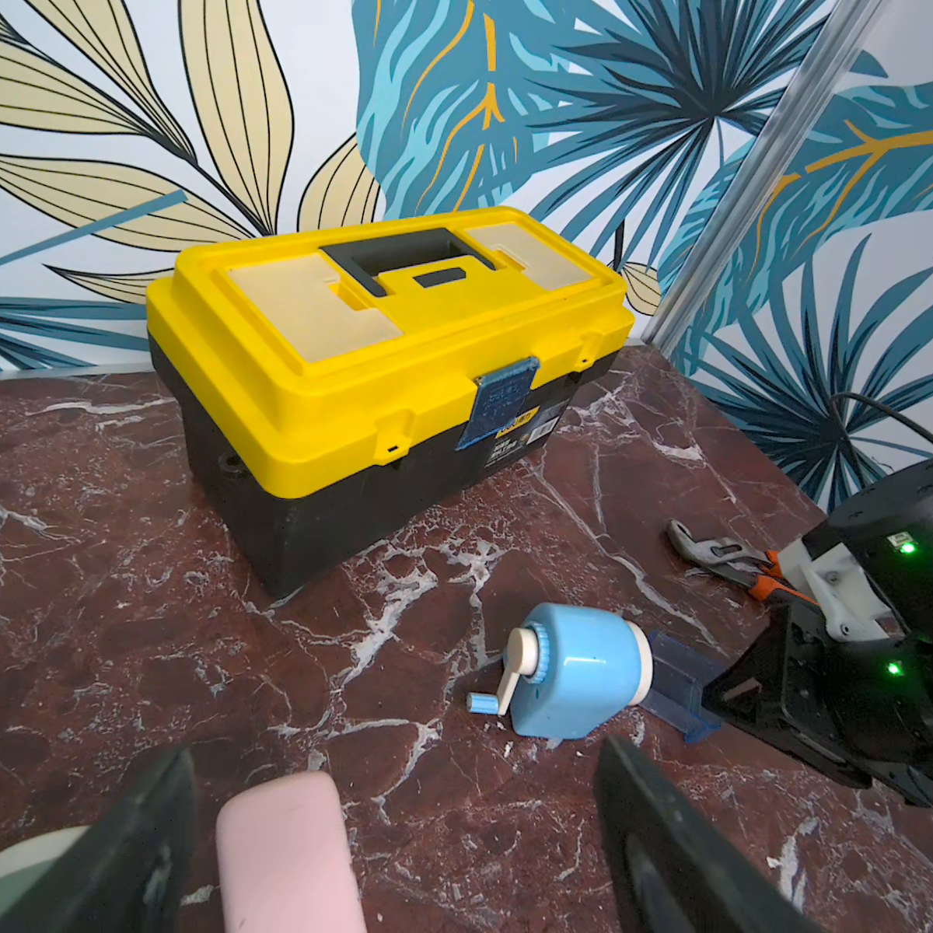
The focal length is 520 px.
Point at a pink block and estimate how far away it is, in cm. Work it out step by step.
Position in the image: (281, 827)
Opposite edges: (219, 868), (348, 850)
Apparent size = sqrt((348 - 219)**2 + (868 - 850)**2) = 130 px
Real size ~ 5.3 cm
Distance from the camera = focal length * real size / apparent size = 520 * 5.3 / 130 = 21.2 cm
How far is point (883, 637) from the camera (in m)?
0.28
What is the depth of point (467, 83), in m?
0.48
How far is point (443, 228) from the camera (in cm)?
42.7
